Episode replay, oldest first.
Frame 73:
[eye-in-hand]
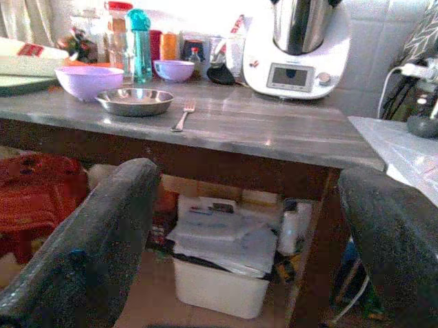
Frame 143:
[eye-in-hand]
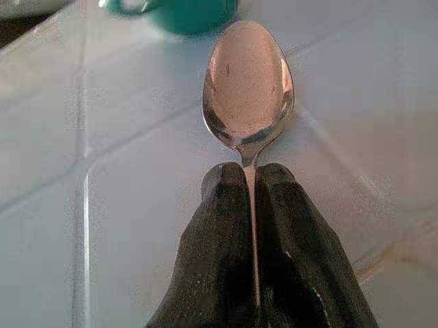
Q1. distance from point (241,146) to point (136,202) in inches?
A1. The actual distance between point (241,146) and point (136,202) is close to 1.9 inches.

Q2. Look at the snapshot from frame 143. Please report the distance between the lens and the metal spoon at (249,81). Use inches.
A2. The distance between the camera and the metal spoon at (249,81) comes out to 4.8 inches.

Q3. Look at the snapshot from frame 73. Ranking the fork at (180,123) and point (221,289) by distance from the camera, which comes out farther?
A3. Comparing how far the fork at (180,123) and point (221,289) are from the camera, the farther is point (221,289).

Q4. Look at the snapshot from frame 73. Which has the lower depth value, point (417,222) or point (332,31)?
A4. Between point (332,31) and point (417,222), the nearer to the camera turns out to be point (417,222).

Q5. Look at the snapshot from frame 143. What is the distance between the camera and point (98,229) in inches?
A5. The estimated depth of point (98,229) from the camera is 4.5 inches.

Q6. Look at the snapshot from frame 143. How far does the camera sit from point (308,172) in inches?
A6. Measured from the camera, point (308,172) is 4.3 inches away.

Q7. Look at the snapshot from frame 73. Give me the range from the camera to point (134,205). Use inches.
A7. Looking through the camera, point (134,205) is about 3.0 inches away.

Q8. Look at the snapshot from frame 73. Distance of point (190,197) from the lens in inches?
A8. The image puts point (190,197) at a depth of 41.9 inches.

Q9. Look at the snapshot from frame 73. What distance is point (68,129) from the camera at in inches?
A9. The distance between the camera and point (68,129) comes out to 19.8 inches.

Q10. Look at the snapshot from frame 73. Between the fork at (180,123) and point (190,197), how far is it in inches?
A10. Between point (190,197) and the fork at (180,123), the distance is 23.5 inches.

